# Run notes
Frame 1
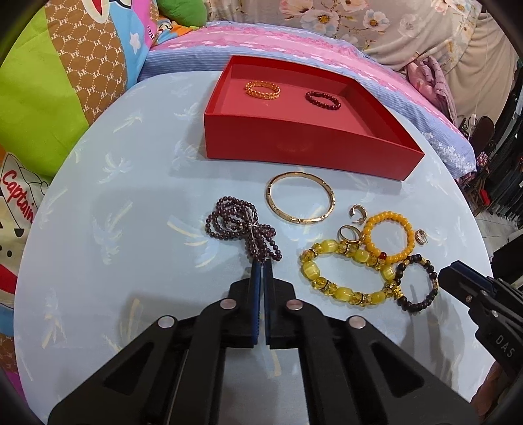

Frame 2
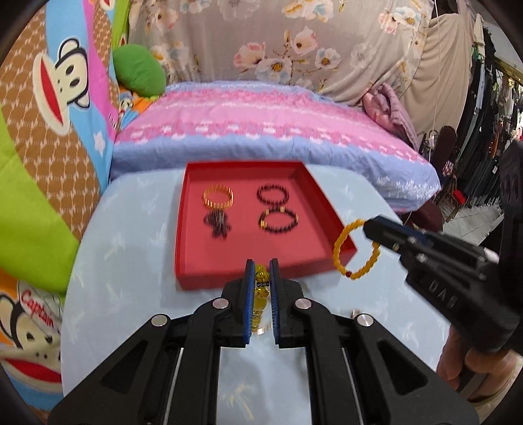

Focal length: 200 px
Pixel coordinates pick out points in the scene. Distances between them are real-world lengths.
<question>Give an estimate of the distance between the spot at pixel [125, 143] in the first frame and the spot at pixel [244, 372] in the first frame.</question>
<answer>~24.7 cm</answer>
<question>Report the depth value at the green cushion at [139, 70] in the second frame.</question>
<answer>Maybe 57.0 cm.</answer>
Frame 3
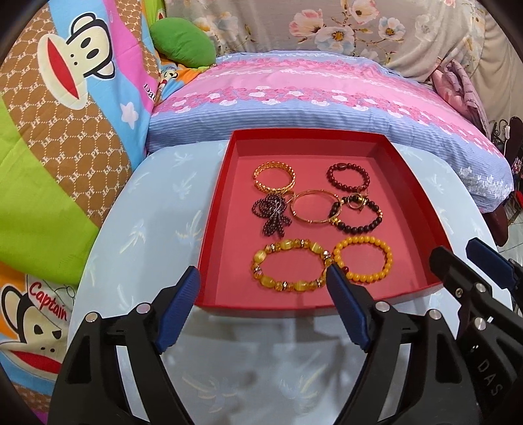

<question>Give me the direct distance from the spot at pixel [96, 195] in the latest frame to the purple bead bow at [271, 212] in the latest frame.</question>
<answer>Just about 27.1 cm.</answer>
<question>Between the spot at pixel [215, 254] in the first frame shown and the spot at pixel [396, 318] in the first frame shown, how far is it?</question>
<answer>That's roughly 15.5 cm.</answer>
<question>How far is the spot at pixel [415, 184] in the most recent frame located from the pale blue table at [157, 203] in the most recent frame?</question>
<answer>Somewhere around 34.8 cm.</answer>
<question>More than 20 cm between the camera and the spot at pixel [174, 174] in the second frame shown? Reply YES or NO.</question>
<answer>YES.</answer>
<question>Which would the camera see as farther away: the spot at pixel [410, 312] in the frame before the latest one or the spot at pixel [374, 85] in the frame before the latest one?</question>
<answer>The more distant is the spot at pixel [374, 85] in the frame before the latest one.</answer>
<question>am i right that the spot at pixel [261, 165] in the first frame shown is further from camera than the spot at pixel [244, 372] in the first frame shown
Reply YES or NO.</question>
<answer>YES.</answer>
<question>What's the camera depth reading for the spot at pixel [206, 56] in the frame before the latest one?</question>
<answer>83.8 cm from the camera.</answer>
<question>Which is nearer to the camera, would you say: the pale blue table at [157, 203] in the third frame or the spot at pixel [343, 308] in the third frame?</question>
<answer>The spot at pixel [343, 308] in the third frame sits closer.</answer>
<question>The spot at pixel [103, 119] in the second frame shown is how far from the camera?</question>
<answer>The spot at pixel [103, 119] in the second frame shown sits about 34.5 cm away.</answer>
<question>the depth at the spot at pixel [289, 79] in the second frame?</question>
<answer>Close to 104.3 cm.</answer>
